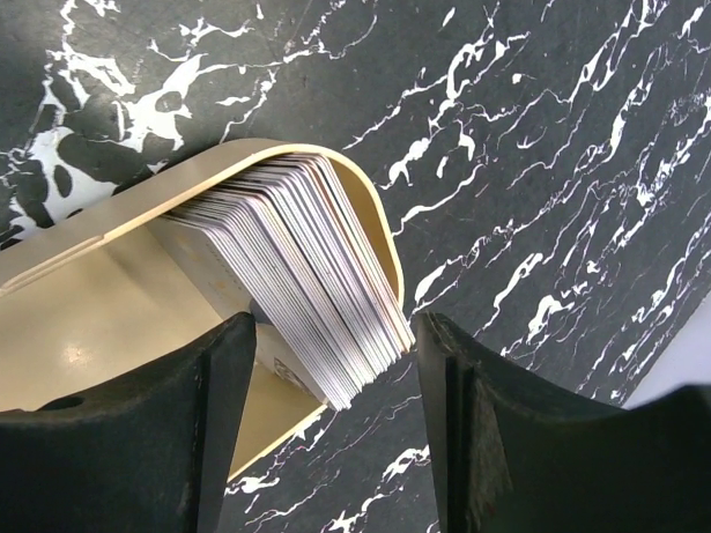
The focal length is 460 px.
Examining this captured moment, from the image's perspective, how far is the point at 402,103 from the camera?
209 mm

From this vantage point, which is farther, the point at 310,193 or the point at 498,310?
the point at 498,310

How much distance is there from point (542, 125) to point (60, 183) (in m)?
0.248

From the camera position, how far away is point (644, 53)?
0.308 m

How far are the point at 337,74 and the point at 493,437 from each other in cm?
15.9

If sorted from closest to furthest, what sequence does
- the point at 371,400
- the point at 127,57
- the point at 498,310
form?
1. the point at 127,57
2. the point at 371,400
3. the point at 498,310

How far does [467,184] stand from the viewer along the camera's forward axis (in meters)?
0.249

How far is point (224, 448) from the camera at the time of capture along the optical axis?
0.111 m

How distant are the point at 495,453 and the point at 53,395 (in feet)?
0.521

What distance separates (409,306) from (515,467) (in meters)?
0.190

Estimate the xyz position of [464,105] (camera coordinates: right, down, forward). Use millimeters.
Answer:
(55, -82, 230)

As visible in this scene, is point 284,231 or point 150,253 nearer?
point 284,231

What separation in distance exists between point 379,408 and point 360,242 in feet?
0.499

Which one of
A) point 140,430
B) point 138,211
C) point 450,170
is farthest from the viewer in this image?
point 450,170

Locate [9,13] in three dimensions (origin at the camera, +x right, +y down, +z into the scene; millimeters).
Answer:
(-96, -70, 127)

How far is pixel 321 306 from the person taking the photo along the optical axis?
144 mm

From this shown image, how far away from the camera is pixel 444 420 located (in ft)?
0.348

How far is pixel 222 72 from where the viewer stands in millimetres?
162

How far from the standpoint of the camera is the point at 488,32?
22.5 centimetres

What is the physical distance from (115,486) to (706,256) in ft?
2.010

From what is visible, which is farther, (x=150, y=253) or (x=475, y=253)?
(x=475, y=253)

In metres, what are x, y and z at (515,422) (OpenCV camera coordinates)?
(0.022, 0.022, 0.063)

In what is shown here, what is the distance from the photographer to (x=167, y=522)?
77 mm
